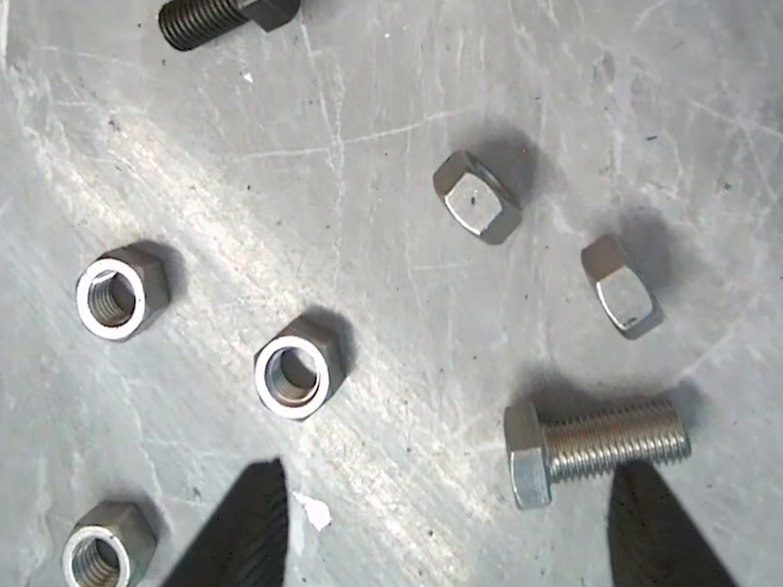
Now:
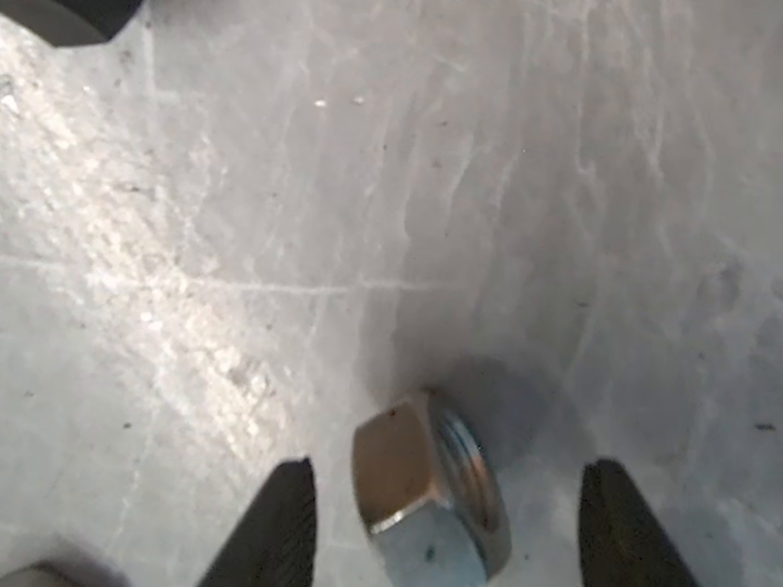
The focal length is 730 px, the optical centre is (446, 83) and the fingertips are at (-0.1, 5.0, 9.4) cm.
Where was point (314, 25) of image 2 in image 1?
out of view
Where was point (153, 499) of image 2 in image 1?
[348, 265]
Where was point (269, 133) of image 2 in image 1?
[367, 56]
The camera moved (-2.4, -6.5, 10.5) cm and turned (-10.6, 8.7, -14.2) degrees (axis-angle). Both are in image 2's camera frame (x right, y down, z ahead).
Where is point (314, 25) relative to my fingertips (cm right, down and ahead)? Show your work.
Match in image 1: out of view, so can't triangulate
Depth by eye: about 10.8 cm
Right of the camera = (x - centre x) * depth / focal length = (314 - 446) * 10.8 / 730 = -2.0 cm
Down from the camera = (y - centre y) * depth / focal length = (25 - 83) * 10.8 / 730 = -0.9 cm
Offset = (right, down, depth) - fingertips = (-2.0, -0.9, 10.8) - (-0.1, 5.0, 9.4) = (-1.9, -5.9, 1.4) cm
Is that point where the fingertips would close? no
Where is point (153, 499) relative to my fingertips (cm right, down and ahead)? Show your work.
Match in image 1: (348, 265)
Lens distortion: small
Corrected for the turn = (348, 265) rotated by (10.6, -8.7, 14.2) degrees = (211, 88)
Shift in y = 88 - 499 = -411 px
Pixels from centre = 88 - 83 = 5 px
Depth = (focal length * move down - pixels from centre * move ahead) / shift = (730 * (-6.5) - 5 * 10.5) / (-411) = (-4745 - 52.5) / (-411) = -4797.5 / (-411) = 11.7 cm
Right of the camera: about -4.7 cm
Down from the camera: about 6.3 cm
Offset = (right, down, depth) - fingertips = (-4.7, 6.3, 11.7) - (-0.1, 5.0, 9.4) = (-4.6, 1.3, 2.3) cm
Is that point where the fingertips would close? no
